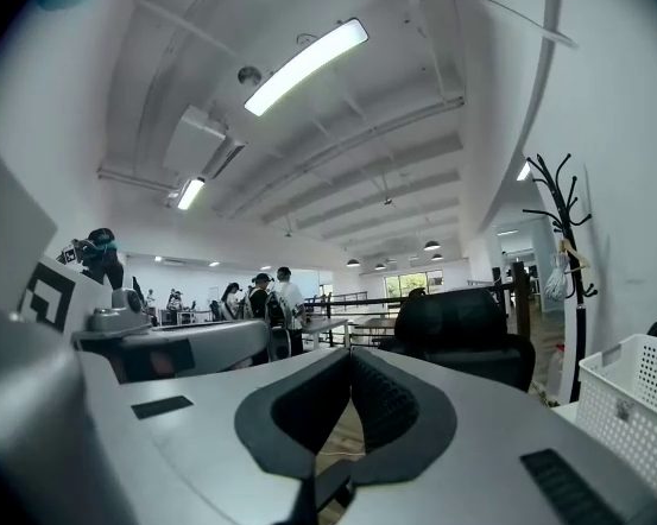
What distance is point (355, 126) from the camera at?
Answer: ~2.32 metres
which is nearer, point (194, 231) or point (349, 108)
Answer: point (349, 108)
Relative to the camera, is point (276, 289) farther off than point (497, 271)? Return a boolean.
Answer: false
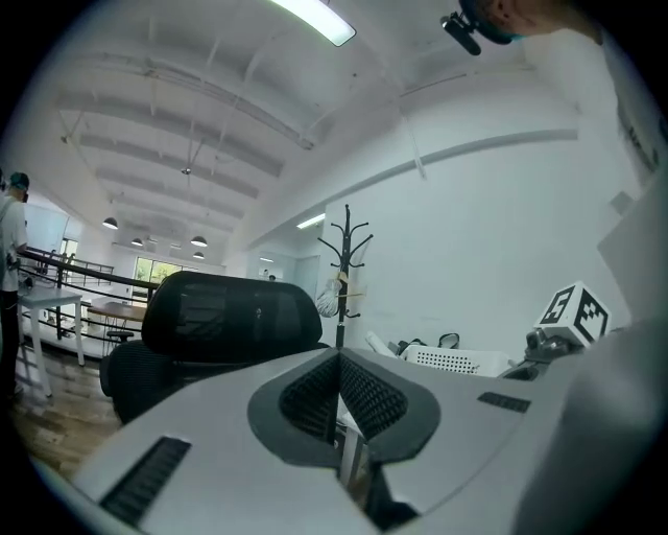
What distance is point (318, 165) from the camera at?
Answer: ~2.01 metres
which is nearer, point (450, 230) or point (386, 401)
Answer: point (386, 401)
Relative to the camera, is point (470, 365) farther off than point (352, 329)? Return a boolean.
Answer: false
